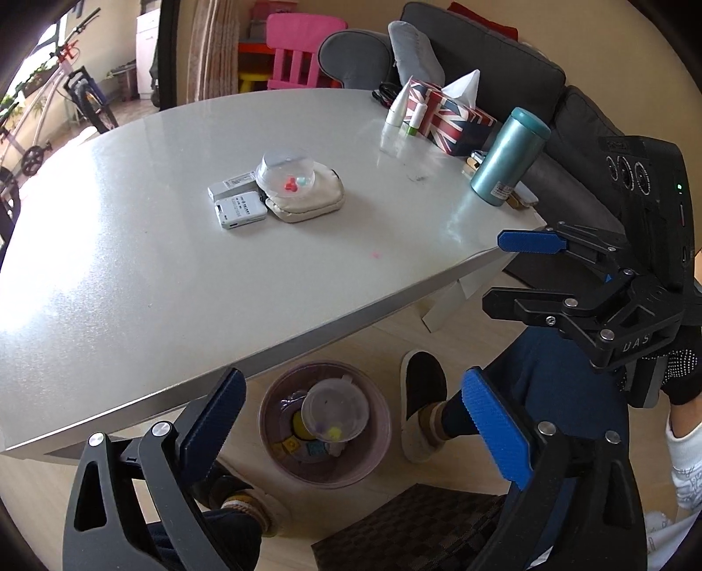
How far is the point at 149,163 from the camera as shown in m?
0.25

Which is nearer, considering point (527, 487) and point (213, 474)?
point (527, 487)

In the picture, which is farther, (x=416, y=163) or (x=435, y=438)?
(x=435, y=438)

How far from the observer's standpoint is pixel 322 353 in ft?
2.15

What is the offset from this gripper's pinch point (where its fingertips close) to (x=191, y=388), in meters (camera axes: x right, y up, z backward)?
(-0.116, -0.030, -0.030)

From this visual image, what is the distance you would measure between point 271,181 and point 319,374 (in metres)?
0.34

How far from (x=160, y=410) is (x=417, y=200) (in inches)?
13.60

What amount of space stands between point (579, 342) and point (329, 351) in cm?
60.7

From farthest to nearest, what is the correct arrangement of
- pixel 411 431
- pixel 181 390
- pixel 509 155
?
1. pixel 411 431
2. pixel 509 155
3. pixel 181 390

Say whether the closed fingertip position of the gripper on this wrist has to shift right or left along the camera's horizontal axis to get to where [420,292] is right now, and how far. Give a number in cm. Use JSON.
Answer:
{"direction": "right", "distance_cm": 6.6}

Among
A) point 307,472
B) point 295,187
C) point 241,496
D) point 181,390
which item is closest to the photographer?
point 181,390

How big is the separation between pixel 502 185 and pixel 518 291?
30.2 centimetres

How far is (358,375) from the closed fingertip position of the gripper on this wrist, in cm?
31.7

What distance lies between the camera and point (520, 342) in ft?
0.98

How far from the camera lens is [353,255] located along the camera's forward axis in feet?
0.79

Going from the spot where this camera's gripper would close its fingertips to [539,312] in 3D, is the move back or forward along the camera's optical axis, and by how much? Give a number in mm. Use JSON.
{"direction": "back", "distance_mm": 24}

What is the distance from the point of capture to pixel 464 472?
564 millimetres

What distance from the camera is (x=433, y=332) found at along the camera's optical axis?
2.498ft

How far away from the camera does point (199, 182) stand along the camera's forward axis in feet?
0.82

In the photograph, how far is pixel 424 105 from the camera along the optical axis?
0.38 metres

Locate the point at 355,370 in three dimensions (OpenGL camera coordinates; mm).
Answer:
(2, -120, -433)

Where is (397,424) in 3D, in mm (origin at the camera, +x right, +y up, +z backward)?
(106, -309, -602)

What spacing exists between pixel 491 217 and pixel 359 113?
12.65 inches

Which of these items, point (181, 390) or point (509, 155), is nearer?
point (181, 390)

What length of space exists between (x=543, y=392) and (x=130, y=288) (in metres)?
0.41

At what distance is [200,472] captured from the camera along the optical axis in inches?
2.50

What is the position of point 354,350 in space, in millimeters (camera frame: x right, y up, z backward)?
(0, -133, -678)
